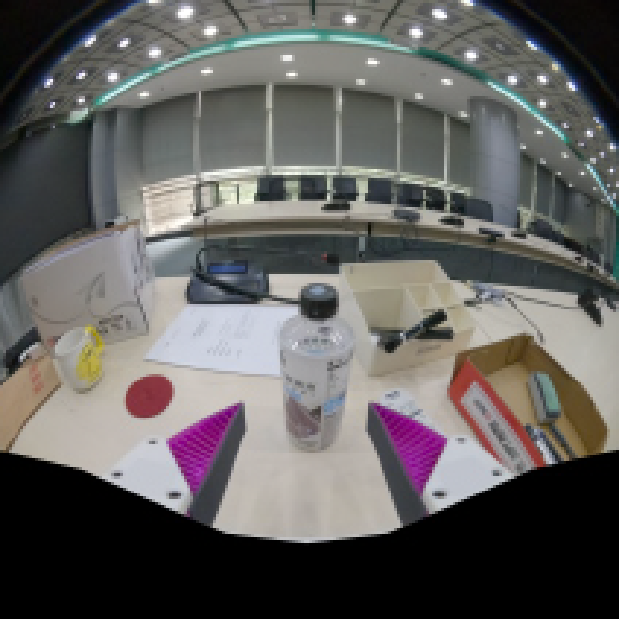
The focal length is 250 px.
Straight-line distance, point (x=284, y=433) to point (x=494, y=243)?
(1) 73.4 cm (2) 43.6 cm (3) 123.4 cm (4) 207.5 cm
(4) 207.5 cm
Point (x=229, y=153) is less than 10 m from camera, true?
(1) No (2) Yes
(2) Yes
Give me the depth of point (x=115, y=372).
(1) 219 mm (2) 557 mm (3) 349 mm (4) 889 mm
(3) 349 mm
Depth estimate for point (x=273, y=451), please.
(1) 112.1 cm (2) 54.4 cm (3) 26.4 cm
(3) 26.4 cm
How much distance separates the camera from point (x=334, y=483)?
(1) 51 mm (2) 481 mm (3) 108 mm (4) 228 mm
(4) 228 mm
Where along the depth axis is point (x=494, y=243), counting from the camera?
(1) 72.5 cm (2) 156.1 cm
(2) 156.1 cm
